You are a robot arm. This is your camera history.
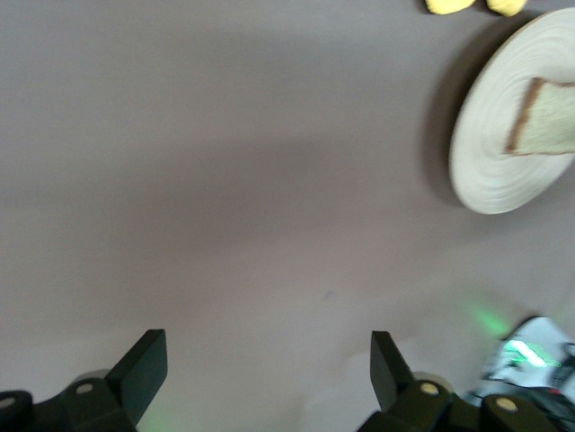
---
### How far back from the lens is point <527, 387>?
919 mm

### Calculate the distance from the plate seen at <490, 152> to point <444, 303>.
336 mm

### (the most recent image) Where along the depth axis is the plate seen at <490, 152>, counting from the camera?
551 mm

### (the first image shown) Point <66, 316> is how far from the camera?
413 mm

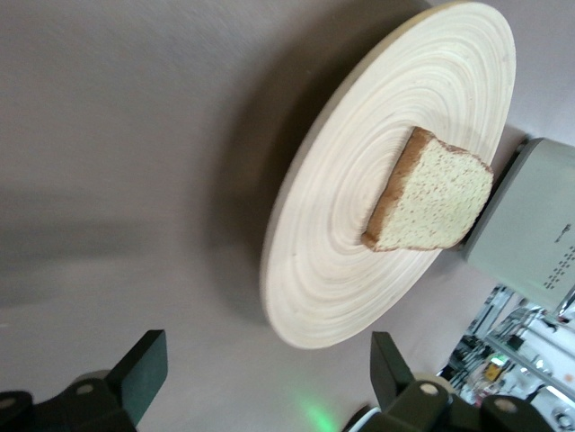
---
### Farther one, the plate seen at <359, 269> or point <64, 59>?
the plate seen at <359, 269>

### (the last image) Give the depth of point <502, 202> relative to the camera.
574 mm

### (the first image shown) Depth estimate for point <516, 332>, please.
926 mm

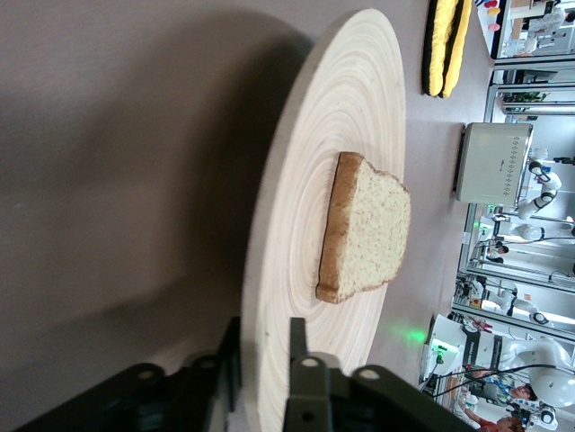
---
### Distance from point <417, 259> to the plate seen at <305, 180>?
601 mm

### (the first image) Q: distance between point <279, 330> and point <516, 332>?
727 mm

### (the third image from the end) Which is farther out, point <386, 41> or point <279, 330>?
point <279, 330>

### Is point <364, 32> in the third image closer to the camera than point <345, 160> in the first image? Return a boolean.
true

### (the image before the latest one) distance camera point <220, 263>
240 mm

